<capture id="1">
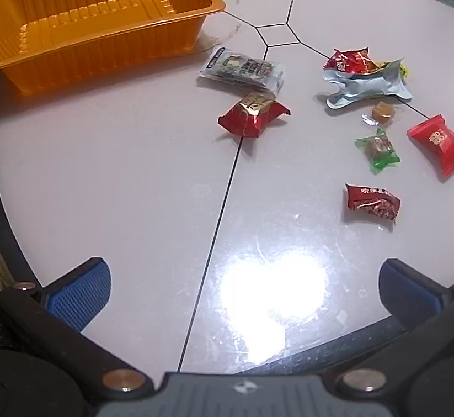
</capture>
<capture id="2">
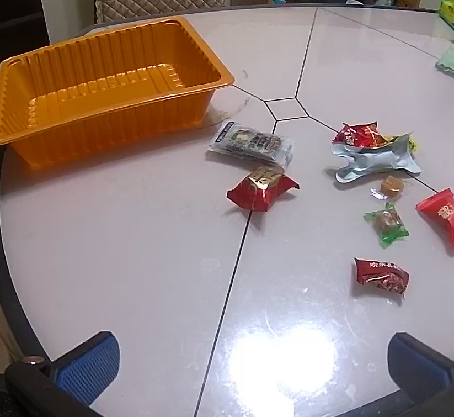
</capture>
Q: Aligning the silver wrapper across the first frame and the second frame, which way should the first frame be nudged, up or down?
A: Down
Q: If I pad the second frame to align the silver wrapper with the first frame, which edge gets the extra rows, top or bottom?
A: Bottom
